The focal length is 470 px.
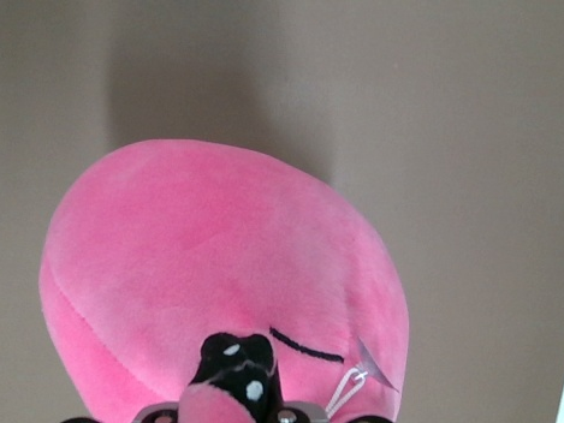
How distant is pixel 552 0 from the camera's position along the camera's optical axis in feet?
1.32

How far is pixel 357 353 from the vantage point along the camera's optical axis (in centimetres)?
17.5

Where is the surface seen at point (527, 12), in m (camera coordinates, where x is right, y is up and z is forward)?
(0.211, 0.171, 0.403)

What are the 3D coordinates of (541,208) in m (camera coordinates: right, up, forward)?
(0.243, 0.003, 0.439)

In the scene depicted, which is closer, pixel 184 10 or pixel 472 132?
pixel 184 10

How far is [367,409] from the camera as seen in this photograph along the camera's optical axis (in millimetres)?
161

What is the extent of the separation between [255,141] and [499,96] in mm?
220

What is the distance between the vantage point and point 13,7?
1.218ft

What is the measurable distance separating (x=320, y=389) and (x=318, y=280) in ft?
0.15

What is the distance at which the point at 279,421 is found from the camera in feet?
0.38

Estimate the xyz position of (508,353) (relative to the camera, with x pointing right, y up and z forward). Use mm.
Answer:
(225, -142, 466)

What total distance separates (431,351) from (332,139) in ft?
0.76

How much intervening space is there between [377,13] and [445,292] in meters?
0.26

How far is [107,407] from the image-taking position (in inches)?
7.18

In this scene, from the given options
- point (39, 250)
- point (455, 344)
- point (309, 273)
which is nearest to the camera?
point (309, 273)

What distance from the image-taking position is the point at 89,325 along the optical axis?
190 mm

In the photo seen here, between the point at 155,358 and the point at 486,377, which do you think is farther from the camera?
the point at 486,377

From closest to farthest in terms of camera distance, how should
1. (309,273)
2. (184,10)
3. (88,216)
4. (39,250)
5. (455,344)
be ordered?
(309,273)
(88,216)
(184,10)
(39,250)
(455,344)

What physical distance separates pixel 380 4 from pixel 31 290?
39.9 centimetres

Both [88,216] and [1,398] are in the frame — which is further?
[1,398]

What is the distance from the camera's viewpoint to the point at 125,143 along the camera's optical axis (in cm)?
39.9

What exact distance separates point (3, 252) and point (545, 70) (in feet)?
1.67

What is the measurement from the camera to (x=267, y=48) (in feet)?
1.29
